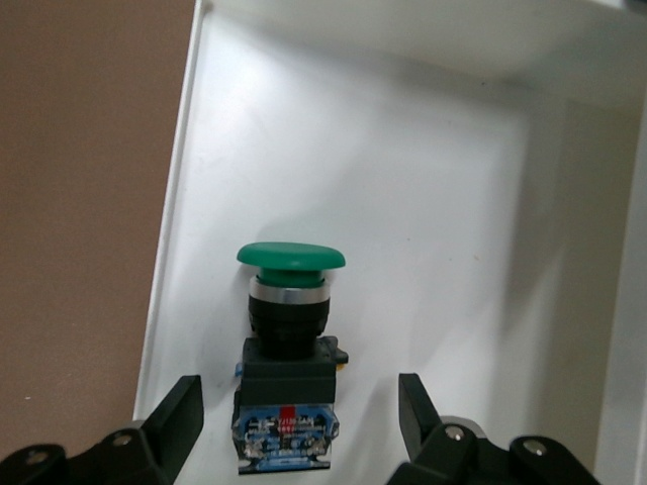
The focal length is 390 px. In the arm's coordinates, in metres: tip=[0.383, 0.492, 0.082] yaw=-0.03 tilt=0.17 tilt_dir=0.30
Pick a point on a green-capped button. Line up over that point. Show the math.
Green-capped button: pixel (291, 258)
Spot straight below the gripper: (299, 386)
Gap right in the image ≈ -0.006 m
Gap up in the image ≈ 0.058 m
Image right, in the arm's axes = (cos(yaw), sin(yaw)) = (cos(-0.03), sin(-0.03)) = (1.000, -0.030)
Image up, in the arm's axes = (-sin(yaw), cos(yaw)) = (0.030, 1.000)
Move = gap right · image right + gap up · image up = -0.006 · (1.000, -0.030) + 0.058 · (0.030, 1.000) = (-0.004, 0.058) m
New position = tip + move = (0.383, 0.492) + (-0.004, 0.058) = (0.379, 0.550) m
Distance to move = √((-0.004)² + 0.058²) = 0.058 m
Already lined up (within 0.02 m)? 0.058 ≥ 0.02, so no
